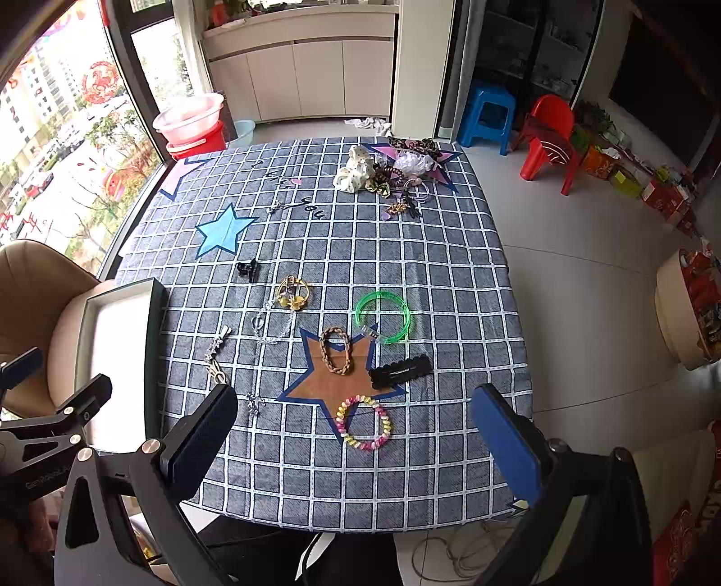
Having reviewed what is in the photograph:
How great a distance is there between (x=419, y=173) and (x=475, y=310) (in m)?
0.291

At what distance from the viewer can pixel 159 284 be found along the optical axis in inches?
15.89

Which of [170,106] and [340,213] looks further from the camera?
[170,106]

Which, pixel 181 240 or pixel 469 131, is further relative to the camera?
pixel 469 131

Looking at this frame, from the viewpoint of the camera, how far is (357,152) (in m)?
0.469

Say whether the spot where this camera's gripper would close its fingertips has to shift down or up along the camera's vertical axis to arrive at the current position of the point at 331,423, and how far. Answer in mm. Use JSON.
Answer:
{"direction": "down", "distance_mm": 111}

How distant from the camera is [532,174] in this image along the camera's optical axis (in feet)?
4.316

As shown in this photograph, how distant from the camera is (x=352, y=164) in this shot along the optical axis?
0.498m

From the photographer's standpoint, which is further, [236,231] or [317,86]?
[317,86]

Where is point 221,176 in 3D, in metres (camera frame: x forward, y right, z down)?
(0.545, -0.309, -0.307)

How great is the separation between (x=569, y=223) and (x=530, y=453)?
5.873 feet

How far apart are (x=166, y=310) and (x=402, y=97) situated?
1.613m

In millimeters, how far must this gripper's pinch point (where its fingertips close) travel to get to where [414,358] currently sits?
250

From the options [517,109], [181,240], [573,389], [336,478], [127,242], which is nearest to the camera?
[336,478]

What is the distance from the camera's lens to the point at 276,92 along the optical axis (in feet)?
4.405

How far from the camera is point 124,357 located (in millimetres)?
357

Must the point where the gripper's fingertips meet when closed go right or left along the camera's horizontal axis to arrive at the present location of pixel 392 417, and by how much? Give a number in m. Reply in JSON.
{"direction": "right", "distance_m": 0.049}

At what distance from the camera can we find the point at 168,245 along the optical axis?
0.462 meters

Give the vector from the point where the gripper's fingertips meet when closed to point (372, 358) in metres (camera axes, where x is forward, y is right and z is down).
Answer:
(0.238, 0.025, 0.032)

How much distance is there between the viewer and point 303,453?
12.35 inches

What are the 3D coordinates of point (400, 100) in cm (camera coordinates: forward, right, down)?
(127.5, 27.5, -121.1)

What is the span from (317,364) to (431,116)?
5.490 ft

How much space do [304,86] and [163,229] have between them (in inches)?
58.17

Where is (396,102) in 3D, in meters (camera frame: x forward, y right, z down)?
(1.292, 0.256, -1.205)

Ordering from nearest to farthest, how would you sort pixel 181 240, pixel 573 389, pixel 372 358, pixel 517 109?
pixel 372 358 < pixel 181 240 < pixel 573 389 < pixel 517 109

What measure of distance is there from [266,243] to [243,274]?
2.78 inches

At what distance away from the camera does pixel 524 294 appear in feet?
3.406
